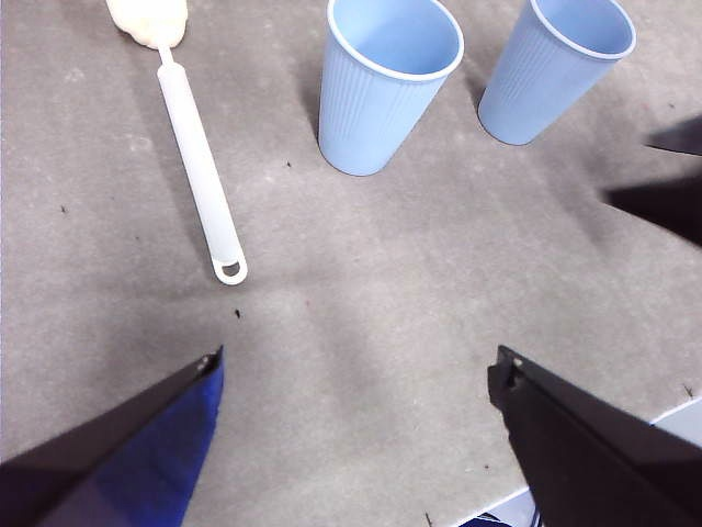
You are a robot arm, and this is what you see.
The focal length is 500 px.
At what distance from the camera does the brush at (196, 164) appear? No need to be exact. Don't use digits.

thirty-two centimetres

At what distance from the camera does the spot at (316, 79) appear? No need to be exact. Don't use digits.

forty centimetres

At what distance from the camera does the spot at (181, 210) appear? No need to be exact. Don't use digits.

thirty-two centimetres

